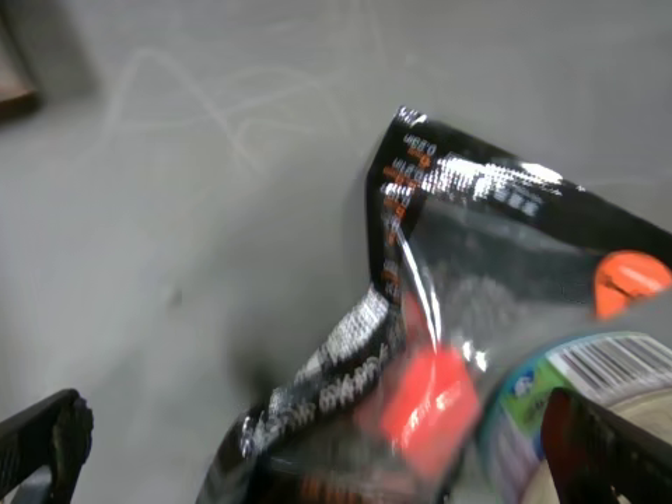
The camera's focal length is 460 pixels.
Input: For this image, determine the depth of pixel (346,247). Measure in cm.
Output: 13 cm
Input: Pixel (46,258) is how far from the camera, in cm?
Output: 12 cm
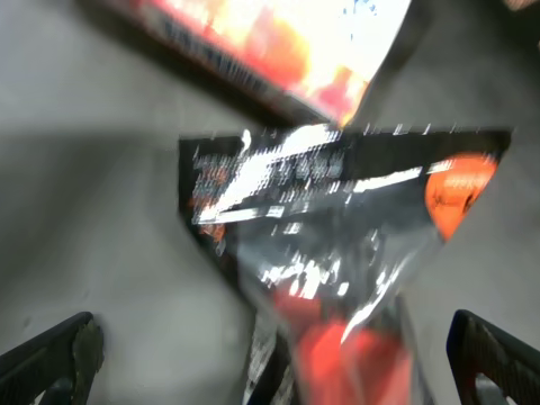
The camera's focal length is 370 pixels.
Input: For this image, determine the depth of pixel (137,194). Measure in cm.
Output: 10 cm
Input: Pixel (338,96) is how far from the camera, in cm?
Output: 8 cm
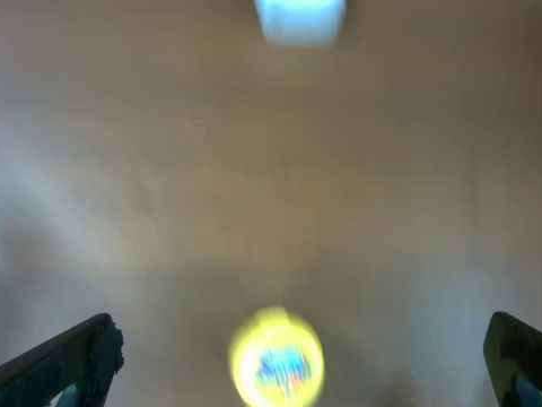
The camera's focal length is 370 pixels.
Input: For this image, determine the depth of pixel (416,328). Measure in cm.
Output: 34 cm
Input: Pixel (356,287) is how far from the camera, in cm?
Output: 34 cm
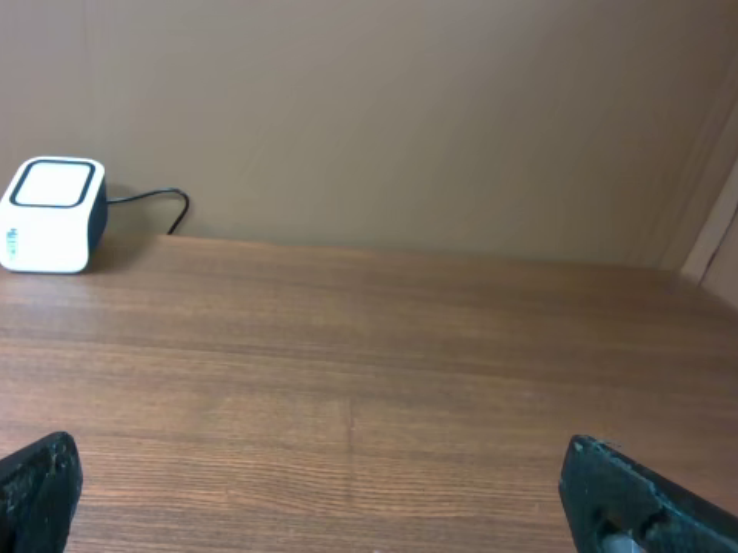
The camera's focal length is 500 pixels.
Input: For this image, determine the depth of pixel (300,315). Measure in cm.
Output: 48 cm
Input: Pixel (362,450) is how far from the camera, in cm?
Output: 34 cm
